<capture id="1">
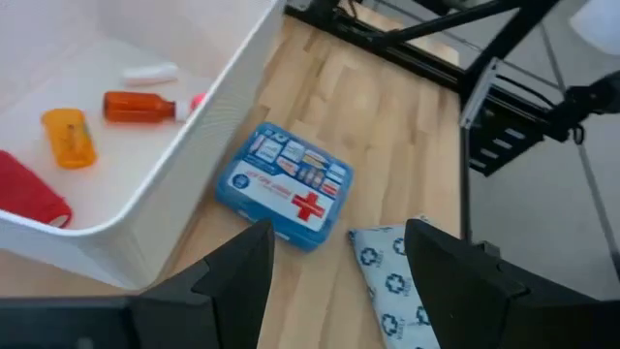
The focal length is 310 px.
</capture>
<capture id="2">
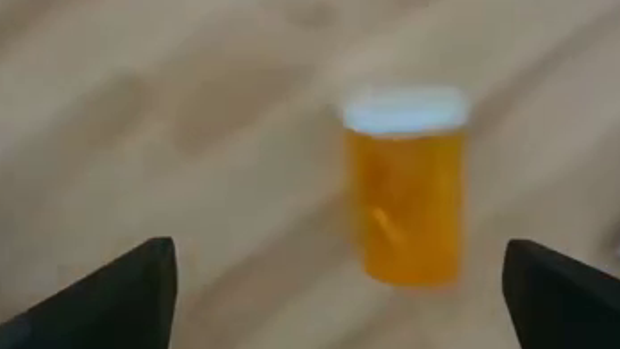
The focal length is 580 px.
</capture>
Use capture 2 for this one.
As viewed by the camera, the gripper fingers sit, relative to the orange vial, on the left.
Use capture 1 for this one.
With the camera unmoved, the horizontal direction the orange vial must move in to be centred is right.
